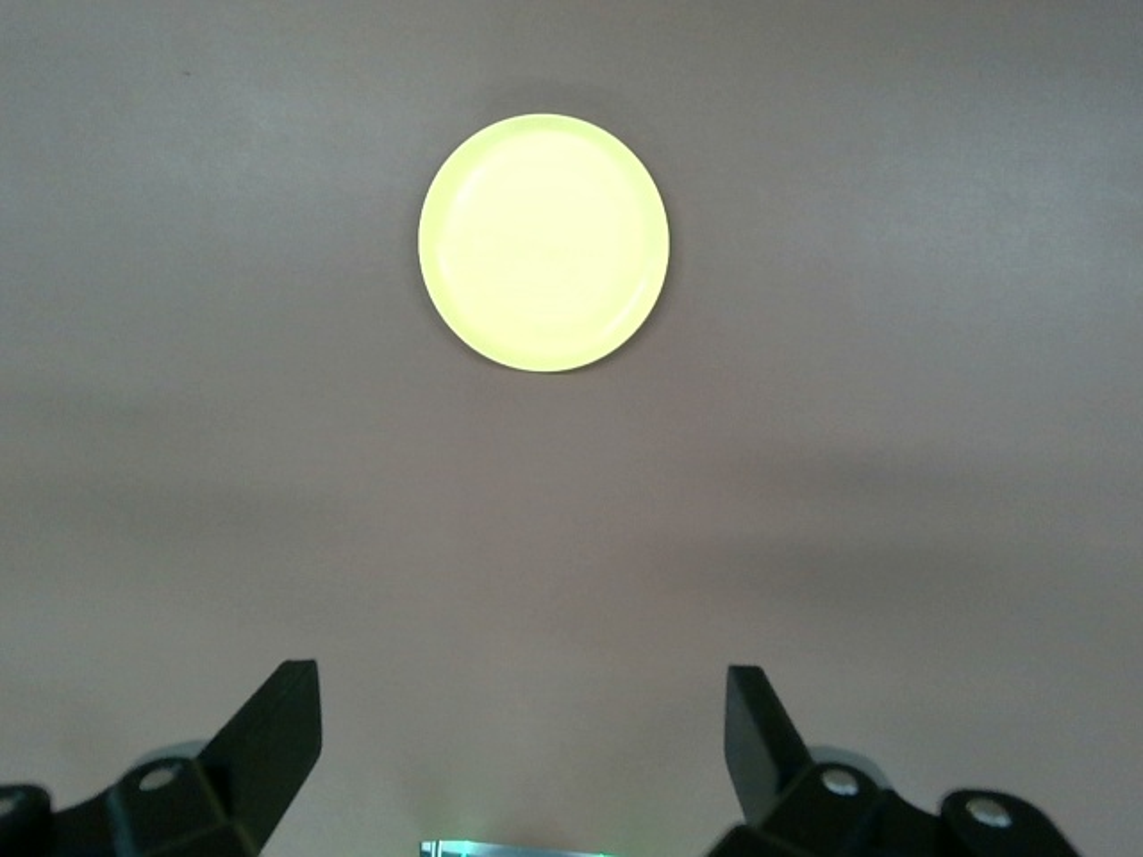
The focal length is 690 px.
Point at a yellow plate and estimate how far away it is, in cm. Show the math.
Position in the image: (545, 240)
Endpoints: (454, 153), (633, 332)
Span in pixels = √((633 - 454)² + (332 - 153)²) = 253 px
True span ≈ 18.6 cm
Distance = focal length · true span / span in pixels = 690 · 18.6 / 253 = 50.7 cm
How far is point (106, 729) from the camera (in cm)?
63.1
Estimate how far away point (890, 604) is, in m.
0.58
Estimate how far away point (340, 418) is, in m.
0.56
